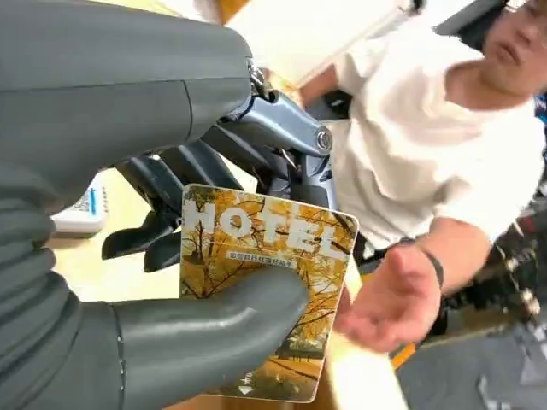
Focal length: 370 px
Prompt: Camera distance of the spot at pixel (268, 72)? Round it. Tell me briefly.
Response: 64 centimetres or so.

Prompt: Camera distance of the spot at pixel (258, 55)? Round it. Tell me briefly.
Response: 61 centimetres or so.

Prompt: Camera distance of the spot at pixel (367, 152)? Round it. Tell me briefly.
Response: 88 centimetres or so.

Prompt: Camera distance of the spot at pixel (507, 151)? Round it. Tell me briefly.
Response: 69 centimetres or so.

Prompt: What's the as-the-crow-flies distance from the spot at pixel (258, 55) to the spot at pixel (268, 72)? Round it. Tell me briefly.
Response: About 4 centimetres.

